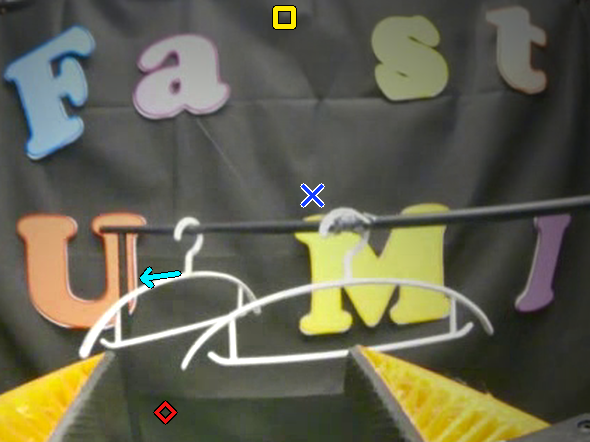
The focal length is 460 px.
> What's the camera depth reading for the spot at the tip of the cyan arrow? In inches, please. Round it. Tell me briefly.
The spot at the tip of the cyan arrow sits about 36 inches away.
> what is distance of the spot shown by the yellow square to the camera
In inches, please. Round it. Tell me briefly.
Somewhere near 38 inches.
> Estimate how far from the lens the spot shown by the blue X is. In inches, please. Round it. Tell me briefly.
Maybe 37 inches.
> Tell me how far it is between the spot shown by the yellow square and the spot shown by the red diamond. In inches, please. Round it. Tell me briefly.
It's about 42 inches.
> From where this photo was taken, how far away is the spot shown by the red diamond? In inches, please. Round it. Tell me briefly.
Roughly 35 inches from the viewpoint.
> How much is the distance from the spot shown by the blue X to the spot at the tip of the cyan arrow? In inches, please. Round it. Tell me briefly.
Best guess: 16 inches.
